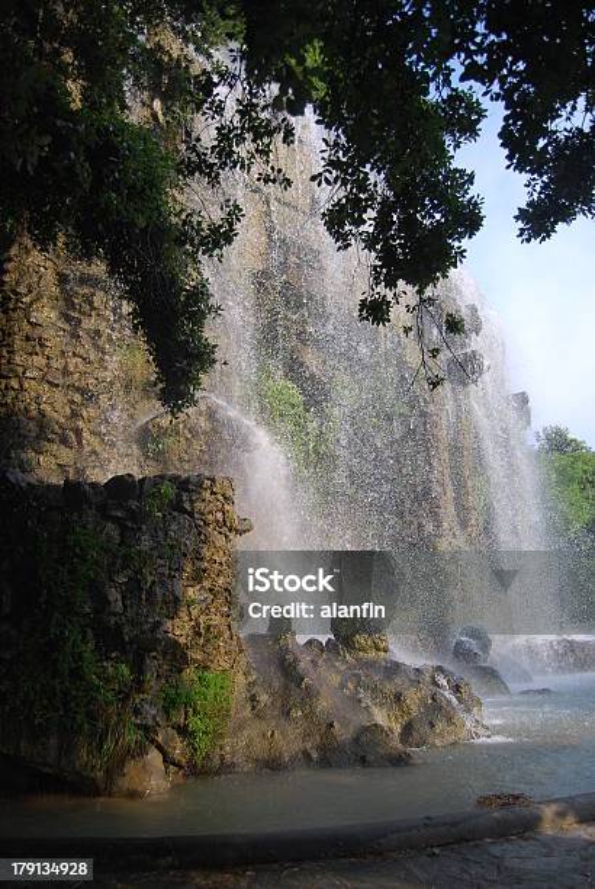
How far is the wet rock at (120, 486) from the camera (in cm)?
827.3
